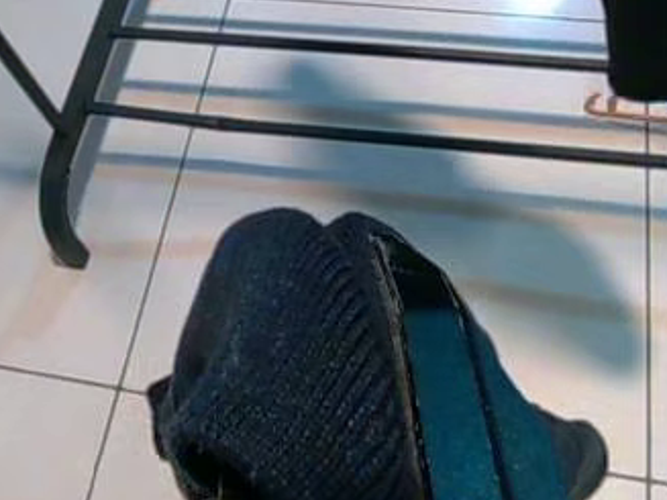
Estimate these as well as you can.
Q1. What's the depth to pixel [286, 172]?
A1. ~995 mm.

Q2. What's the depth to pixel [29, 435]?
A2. ~926 mm.

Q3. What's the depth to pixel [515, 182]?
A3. ~962 mm.

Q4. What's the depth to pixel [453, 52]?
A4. ~883 mm.

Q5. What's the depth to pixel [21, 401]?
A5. ~940 mm.

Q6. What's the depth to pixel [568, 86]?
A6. ~1000 mm.

